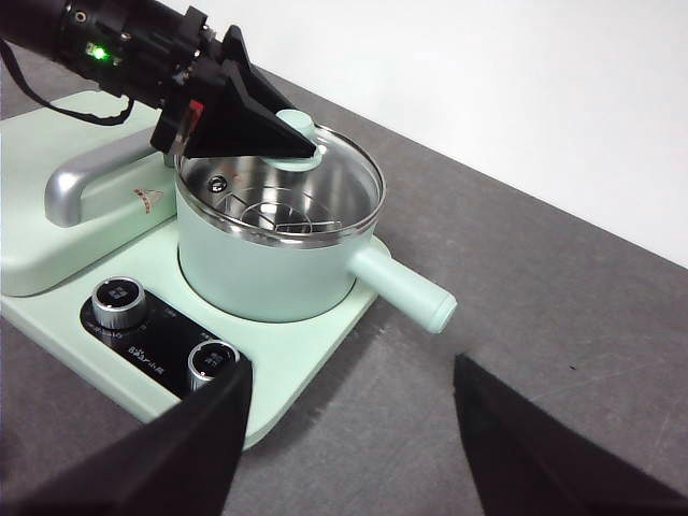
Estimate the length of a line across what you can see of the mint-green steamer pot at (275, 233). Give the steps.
Physical size ~ 15.6 cm
Opposite edges: (311, 316), (323, 127)
Size in the image = sqrt((323 - 311)**2 + (316 - 127)**2) = 189 px
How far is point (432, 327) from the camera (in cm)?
33.6
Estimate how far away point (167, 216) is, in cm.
41.9
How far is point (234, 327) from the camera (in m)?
0.360
